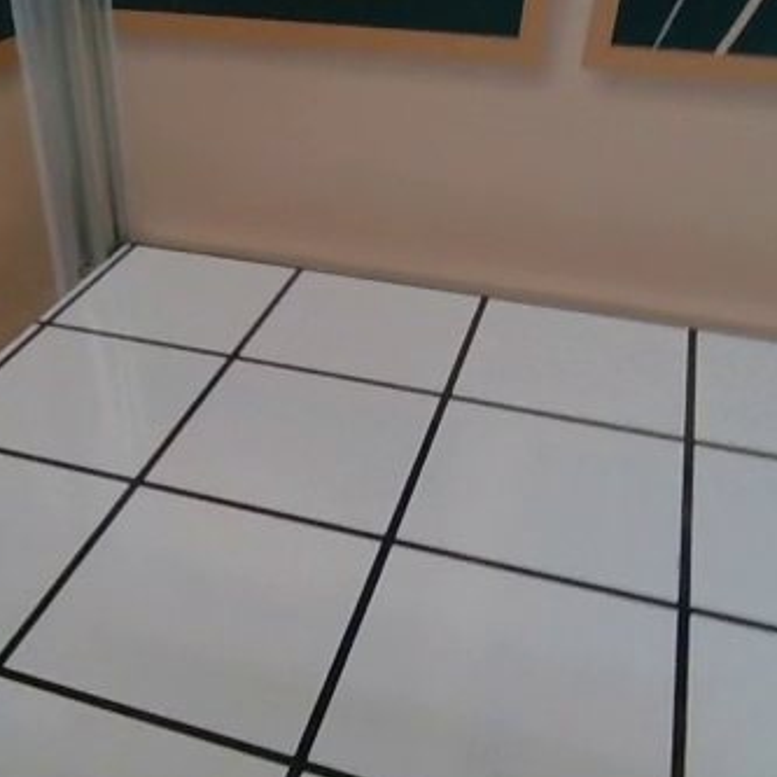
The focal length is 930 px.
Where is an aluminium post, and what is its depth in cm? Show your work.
Location: (71, 106)
Opposite edges: (31, 124), (114, 112)
Apparent size = √((114 - 31)² + (124 - 112)²) = 84 px
True size ≈ 4.8 cm
Distance = focal length · true size / apparent size = 930 · 4.8 / 84 = 53.1 cm
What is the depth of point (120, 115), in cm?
52.2
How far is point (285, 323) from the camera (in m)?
0.454
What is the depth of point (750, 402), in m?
0.393
